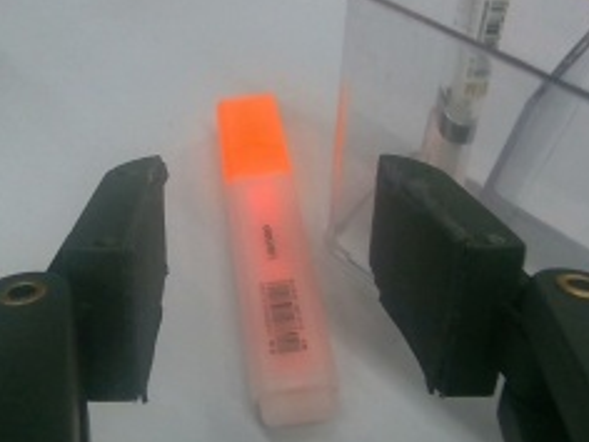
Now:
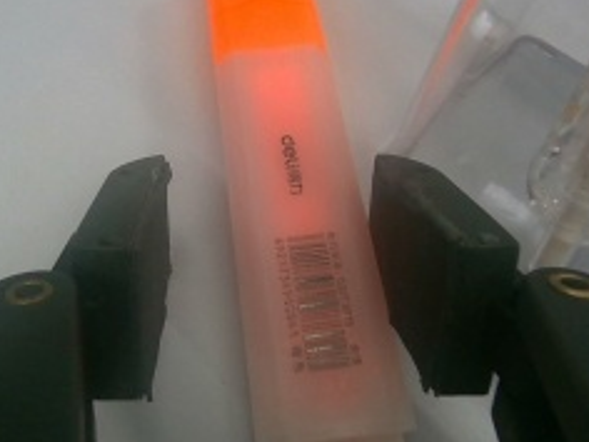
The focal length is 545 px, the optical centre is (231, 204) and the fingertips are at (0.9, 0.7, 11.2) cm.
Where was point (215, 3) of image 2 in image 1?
[225, 145]
